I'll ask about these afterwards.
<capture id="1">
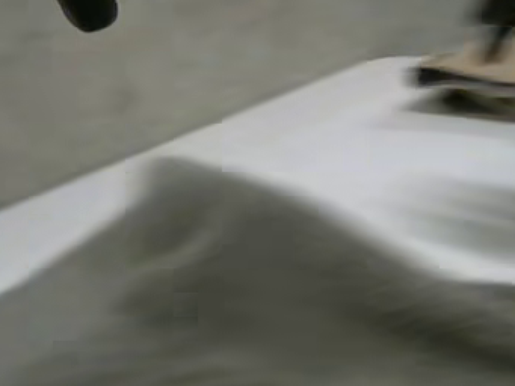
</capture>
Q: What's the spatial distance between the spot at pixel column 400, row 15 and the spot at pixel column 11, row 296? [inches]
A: approximately 31.7 in
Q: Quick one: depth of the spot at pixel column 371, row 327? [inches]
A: approximately 12.3 in
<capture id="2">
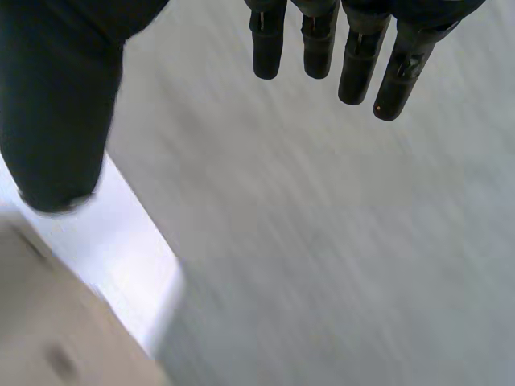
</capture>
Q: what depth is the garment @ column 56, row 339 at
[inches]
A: approximately 10.8 in
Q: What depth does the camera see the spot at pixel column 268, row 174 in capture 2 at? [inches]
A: approximately 22.5 in
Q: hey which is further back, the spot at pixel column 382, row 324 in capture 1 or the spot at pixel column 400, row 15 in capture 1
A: the spot at pixel column 400, row 15 in capture 1
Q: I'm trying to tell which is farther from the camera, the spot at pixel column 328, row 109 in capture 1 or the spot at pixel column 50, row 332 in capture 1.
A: the spot at pixel column 328, row 109 in capture 1
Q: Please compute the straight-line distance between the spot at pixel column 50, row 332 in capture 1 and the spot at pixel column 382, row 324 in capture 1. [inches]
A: approximately 8.2 in
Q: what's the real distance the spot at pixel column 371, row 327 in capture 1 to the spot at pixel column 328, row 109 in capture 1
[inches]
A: approximately 17.6 in
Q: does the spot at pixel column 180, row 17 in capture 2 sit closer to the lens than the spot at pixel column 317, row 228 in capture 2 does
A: yep
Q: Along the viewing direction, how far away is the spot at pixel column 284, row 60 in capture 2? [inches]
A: approximately 19.8 in
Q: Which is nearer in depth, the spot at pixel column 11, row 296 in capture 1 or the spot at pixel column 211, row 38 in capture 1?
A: the spot at pixel column 11, row 296 in capture 1
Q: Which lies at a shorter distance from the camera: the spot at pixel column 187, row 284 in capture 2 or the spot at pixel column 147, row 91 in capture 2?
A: the spot at pixel column 147, row 91 in capture 2
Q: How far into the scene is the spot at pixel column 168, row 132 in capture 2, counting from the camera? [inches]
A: approximately 21.8 in
